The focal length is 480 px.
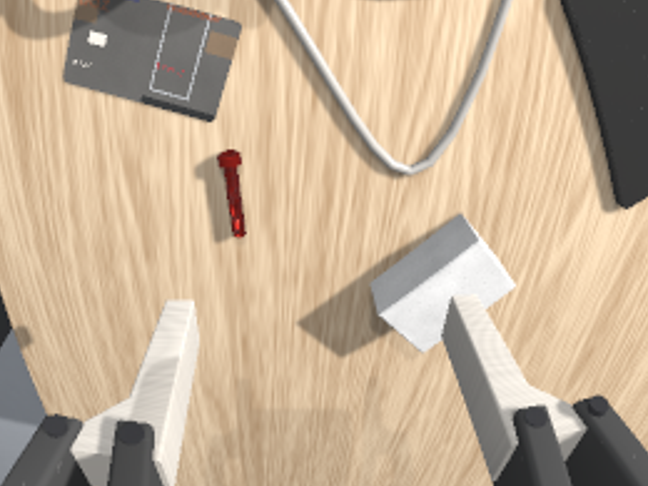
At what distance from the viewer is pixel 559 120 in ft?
0.832

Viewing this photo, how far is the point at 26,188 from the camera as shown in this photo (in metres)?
0.247

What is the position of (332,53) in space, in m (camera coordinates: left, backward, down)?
(-0.005, -0.225, -0.093)

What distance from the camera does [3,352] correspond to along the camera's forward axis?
1.469m

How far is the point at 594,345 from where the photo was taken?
361 mm

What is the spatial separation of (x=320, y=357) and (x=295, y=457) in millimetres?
129

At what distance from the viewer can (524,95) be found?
244mm

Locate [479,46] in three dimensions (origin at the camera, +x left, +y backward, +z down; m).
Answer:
(-0.083, -0.228, -0.100)

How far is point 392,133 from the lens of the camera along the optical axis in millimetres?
250

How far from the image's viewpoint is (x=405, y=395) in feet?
1.189

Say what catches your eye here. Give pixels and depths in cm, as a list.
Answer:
- block (437, 277): 26.2 cm
- bolt (233, 190): 24.9 cm
- phone (634, 71): 23.2 cm
- card (150, 51): 21.4 cm

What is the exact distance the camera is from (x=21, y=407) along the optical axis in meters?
1.636
